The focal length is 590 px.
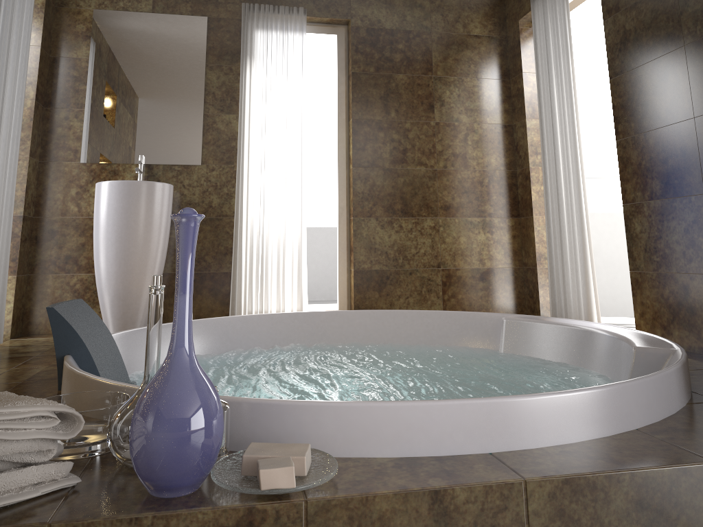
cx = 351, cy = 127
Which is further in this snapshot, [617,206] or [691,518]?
[617,206]

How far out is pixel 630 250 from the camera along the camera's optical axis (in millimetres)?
3193

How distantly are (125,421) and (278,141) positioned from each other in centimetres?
321

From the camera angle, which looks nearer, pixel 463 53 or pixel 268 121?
pixel 268 121

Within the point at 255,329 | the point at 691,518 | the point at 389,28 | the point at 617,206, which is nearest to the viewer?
the point at 691,518

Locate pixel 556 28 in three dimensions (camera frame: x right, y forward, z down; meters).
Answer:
(1.36, 3.92, -0.65)

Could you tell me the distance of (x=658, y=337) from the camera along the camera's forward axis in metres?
1.76

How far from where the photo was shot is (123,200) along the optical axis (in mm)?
3472

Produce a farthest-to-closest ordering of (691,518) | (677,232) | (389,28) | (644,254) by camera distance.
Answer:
(389,28) → (644,254) → (677,232) → (691,518)

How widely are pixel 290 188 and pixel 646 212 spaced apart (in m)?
2.21

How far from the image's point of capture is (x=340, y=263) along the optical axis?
13.7 ft

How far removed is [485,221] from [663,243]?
1524 mm

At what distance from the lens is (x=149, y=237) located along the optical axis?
350 centimetres

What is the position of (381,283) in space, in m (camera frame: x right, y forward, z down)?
(0.21, 4.11, 1.09)

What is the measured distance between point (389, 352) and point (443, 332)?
1.13 feet

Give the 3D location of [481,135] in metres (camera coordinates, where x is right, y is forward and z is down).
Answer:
(0.99, 4.50, 0.06)

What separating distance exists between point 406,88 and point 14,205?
2704 millimetres

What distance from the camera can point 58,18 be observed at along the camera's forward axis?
405 cm

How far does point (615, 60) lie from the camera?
337 centimetres

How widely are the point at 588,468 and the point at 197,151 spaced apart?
3.44 meters

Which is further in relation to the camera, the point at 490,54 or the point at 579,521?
the point at 490,54

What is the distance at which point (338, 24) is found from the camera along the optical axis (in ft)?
15.0

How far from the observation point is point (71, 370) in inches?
53.8
